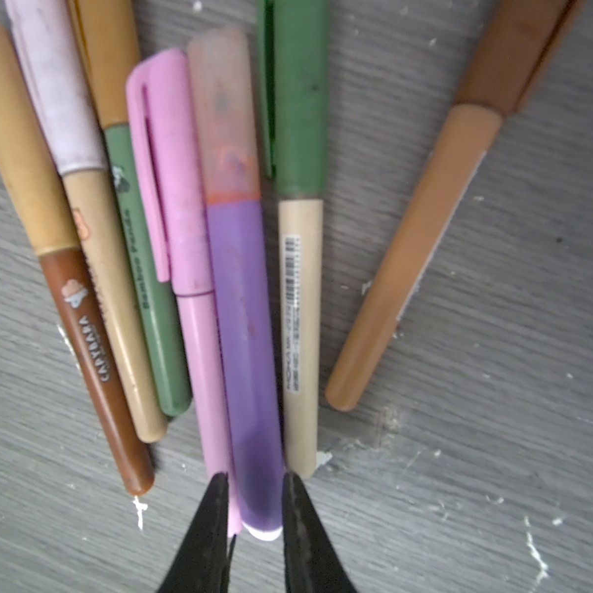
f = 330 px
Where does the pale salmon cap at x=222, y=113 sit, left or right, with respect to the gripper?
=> left
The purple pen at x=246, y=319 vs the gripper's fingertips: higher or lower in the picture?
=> higher
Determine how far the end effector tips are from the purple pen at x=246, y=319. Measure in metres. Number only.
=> 0.047
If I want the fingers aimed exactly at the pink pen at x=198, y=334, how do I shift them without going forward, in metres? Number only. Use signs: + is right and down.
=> -0.019, -0.037
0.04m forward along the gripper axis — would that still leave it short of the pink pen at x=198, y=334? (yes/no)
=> no
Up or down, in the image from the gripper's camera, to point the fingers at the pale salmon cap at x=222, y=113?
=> up
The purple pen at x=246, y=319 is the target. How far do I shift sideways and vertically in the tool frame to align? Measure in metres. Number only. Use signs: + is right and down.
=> -0.005, -0.044
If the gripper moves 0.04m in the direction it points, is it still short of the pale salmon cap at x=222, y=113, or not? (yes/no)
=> no
